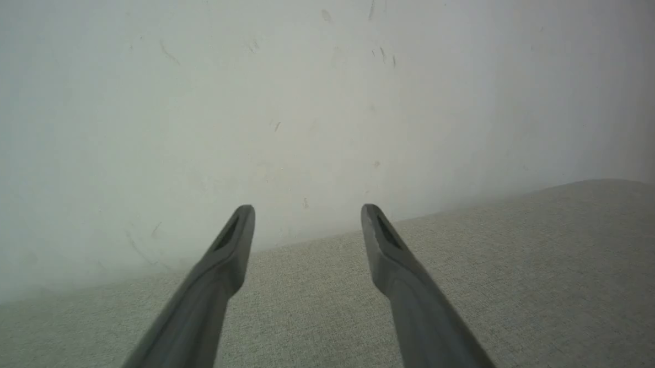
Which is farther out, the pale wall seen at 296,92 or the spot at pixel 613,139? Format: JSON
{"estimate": "spot at pixel 613,139"}

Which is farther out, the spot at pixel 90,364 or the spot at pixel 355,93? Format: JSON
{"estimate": "spot at pixel 355,93"}

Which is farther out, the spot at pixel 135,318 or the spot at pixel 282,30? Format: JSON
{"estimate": "spot at pixel 282,30"}

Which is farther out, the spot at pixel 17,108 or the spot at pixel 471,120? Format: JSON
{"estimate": "spot at pixel 471,120"}

